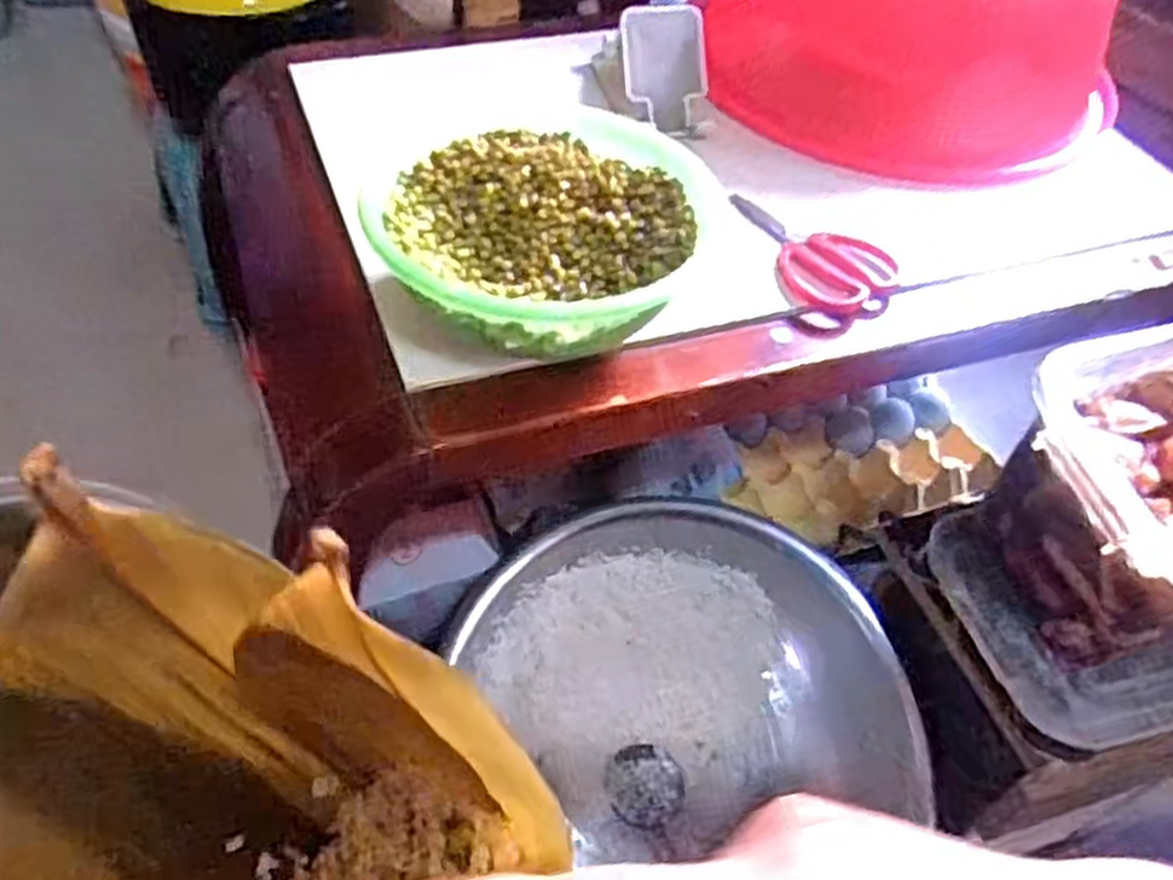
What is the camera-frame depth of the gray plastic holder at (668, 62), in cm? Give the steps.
Edge pixels: (666, 5), (676, 136)
Actual size parallel to the image plane: about 10.4 cm
Apparent size = sqrt((676 - 666)^2 + (136 - 5)^2) = 131 px
Focal length: about 910 px
Depth = focal length * actual size / apparent size = 910 * 10.4 / 131 = 72.2 cm
